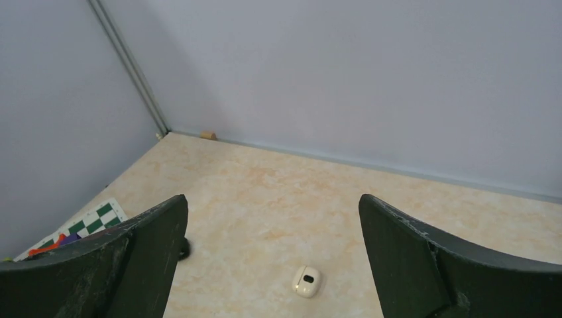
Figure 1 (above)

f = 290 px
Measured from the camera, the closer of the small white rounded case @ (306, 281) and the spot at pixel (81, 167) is the small white rounded case @ (306, 281).
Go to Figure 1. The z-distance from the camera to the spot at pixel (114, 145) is 913 mm.
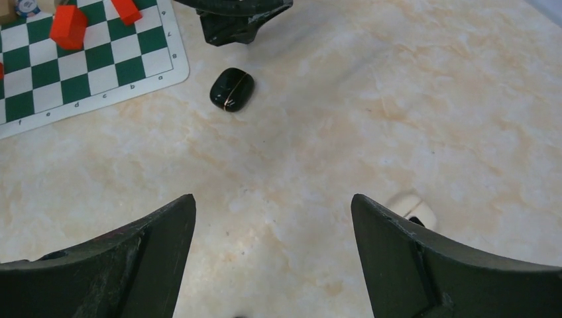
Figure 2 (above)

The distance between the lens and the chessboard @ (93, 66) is 379 mm.
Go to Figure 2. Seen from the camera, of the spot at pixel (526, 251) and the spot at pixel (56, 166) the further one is the spot at pixel (56, 166).
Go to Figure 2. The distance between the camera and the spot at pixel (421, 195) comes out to 311 mm.
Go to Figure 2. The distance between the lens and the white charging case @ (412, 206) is 286 mm.
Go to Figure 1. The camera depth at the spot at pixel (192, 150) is 913 mm.
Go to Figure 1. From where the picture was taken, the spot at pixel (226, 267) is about 578 mm away.
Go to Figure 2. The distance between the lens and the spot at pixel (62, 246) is 317 mm.
